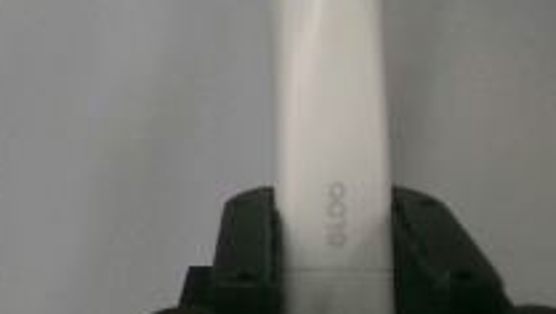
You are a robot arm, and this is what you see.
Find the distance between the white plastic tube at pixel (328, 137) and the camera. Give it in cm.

8.7 centimetres

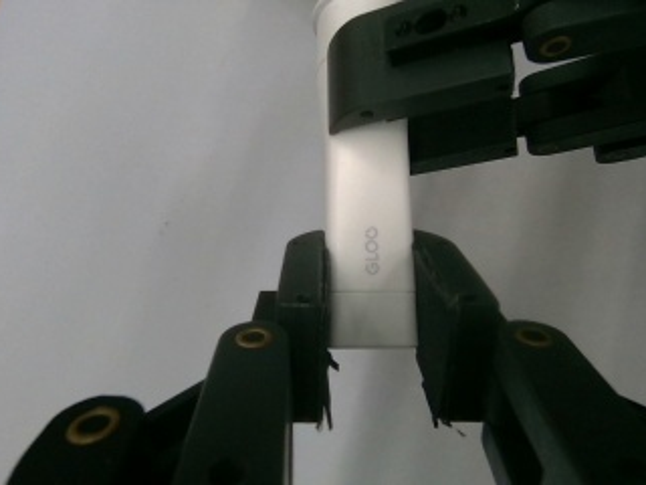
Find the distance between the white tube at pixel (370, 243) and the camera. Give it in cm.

8.5 centimetres

